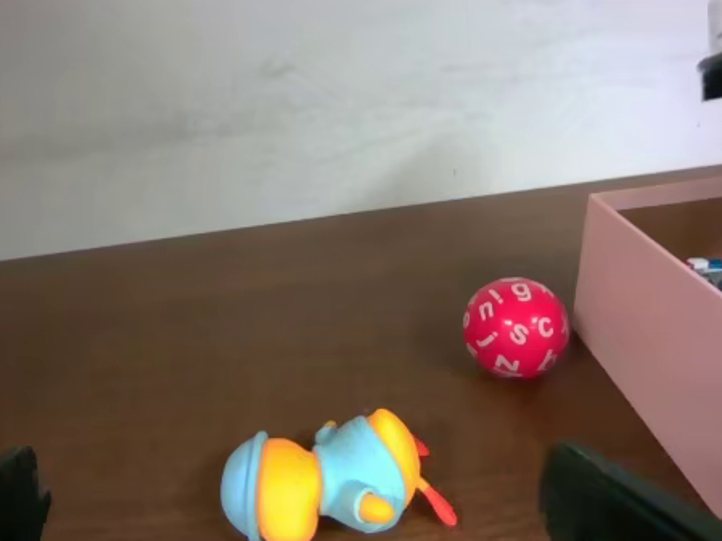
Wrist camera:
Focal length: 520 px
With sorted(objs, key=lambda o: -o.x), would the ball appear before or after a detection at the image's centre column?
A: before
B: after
A
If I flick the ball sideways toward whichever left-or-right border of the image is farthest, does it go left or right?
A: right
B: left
B
